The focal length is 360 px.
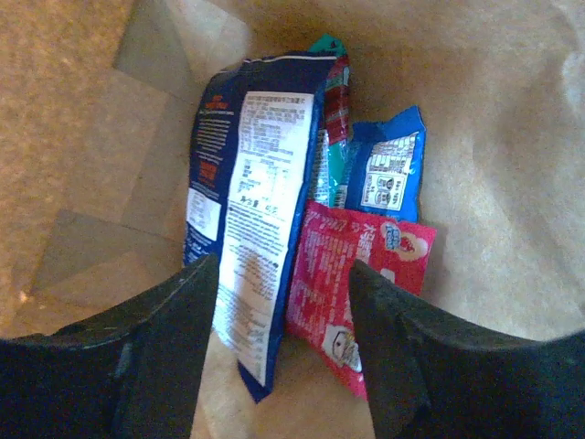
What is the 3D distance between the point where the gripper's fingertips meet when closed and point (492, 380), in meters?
0.10

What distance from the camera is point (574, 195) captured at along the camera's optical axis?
10.9 centimetres

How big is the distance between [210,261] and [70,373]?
88 mm

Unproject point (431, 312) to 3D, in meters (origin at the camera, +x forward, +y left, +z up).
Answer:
(0.089, -0.036, -0.023)

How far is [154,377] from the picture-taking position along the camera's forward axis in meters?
0.08

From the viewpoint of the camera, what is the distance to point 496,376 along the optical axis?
0.156ft

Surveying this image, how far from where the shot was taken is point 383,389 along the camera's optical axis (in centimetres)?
9.8

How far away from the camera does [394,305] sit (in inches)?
3.65

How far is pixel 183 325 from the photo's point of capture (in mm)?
103

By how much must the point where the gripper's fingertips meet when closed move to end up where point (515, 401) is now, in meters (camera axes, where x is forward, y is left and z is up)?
(-0.102, -0.032, -0.005)

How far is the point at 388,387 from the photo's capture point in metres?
0.09

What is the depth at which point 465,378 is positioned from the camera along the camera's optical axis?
53 mm

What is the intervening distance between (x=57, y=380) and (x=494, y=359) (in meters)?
0.06

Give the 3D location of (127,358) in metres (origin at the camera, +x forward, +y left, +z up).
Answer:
(0.069, 0.031, -0.026)

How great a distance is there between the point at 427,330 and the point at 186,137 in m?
0.22

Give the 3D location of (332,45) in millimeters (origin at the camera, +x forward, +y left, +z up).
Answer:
(171, -22, 85)

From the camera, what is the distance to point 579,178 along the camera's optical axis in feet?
0.35

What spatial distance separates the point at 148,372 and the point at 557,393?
73mm

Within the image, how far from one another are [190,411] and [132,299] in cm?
4.4

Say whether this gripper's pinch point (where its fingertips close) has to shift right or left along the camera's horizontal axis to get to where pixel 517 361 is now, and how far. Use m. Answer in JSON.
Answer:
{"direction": "right", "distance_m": 0.030}
